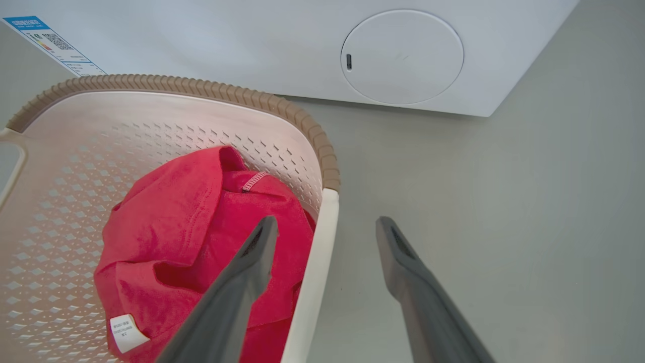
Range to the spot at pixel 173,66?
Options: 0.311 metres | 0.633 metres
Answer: 0.311 metres
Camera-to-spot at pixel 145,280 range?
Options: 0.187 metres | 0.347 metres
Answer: 0.187 metres
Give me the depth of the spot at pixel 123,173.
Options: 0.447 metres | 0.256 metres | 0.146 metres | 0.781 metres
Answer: 0.256 metres
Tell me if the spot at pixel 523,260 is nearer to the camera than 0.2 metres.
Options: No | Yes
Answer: No
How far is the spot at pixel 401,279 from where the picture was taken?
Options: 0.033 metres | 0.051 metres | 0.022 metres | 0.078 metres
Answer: 0.078 metres
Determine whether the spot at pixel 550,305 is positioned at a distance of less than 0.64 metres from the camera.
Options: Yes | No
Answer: Yes
